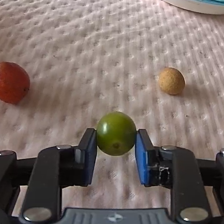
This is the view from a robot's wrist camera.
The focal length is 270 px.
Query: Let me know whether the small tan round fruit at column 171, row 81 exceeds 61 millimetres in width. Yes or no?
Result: No.
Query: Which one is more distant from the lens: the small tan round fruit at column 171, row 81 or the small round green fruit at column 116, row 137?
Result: The small tan round fruit.
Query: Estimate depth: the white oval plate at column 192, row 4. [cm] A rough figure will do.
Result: Around 34 centimetres.
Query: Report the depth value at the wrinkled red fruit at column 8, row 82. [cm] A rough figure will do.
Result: Around 19 centimetres.
